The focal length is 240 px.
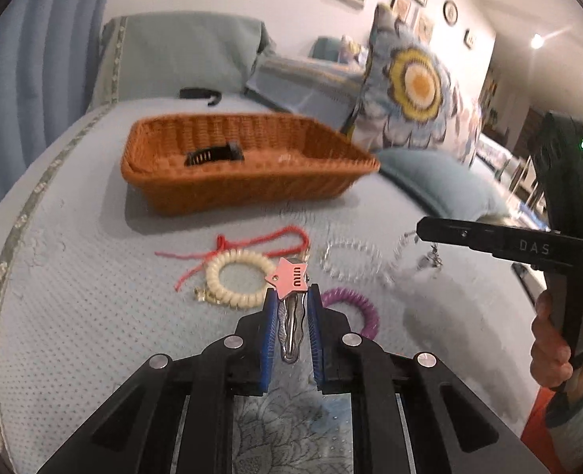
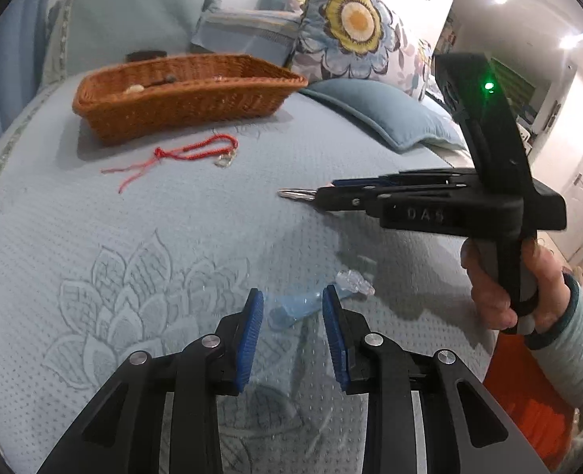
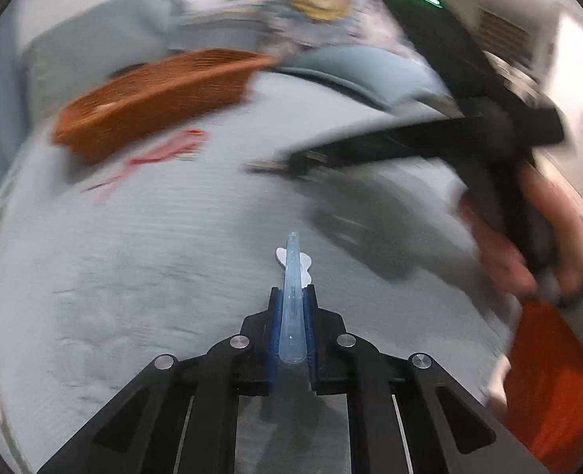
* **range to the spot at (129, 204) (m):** 0.164
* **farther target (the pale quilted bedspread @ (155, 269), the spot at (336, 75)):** spot at (336, 75)
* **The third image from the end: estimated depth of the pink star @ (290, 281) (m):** 0.124
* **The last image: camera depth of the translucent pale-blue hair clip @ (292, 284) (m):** 0.122
